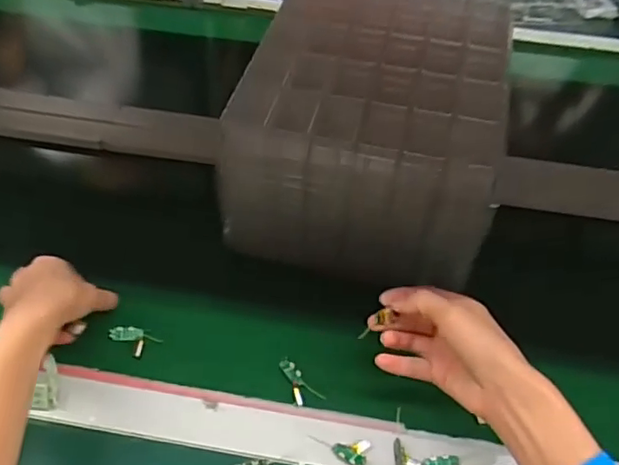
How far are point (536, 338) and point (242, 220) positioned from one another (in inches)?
35.15

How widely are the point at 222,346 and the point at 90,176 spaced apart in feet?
1.819

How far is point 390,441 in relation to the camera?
445 millimetres

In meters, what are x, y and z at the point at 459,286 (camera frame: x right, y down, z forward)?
(0.146, 0.053, 0.558)

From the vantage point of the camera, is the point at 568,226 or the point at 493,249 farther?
the point at 493,249

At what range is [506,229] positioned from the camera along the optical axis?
1285 millimetres

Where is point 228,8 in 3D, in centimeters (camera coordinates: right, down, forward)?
(-13.4, -36.9, 96.0)

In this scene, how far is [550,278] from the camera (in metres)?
1.216

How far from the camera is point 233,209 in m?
0.553

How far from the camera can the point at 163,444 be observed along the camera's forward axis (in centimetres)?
43.6

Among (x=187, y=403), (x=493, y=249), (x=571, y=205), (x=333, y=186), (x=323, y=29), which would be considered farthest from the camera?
(x=493, y=249)

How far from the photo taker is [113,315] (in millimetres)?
537

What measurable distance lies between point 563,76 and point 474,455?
4.733 ft

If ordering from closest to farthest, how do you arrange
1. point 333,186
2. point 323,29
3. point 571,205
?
1. point 333,186
2. point 323,29
3. point 571,205

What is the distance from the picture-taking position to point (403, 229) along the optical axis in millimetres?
530

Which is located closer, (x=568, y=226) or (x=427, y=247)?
(x=427, y=247)

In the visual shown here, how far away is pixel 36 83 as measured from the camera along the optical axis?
140.1 centimetres

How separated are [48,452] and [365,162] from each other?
357mm

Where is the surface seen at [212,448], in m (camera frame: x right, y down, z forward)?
(-0.075, 0.167, 0.436)

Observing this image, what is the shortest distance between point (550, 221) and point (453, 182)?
2.759ft

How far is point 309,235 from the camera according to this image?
565 mm

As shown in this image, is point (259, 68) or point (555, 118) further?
point (555, 118)

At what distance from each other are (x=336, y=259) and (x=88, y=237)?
1.901ft
